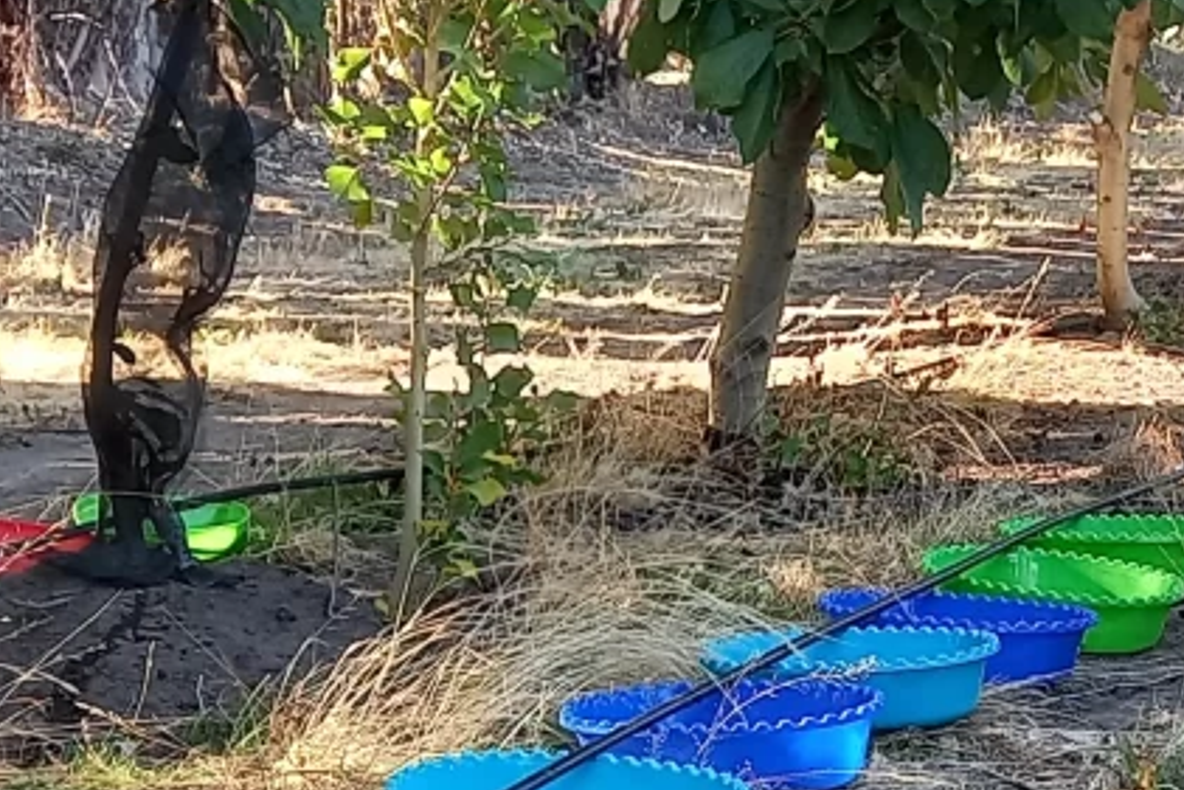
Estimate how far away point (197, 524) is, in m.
5.020
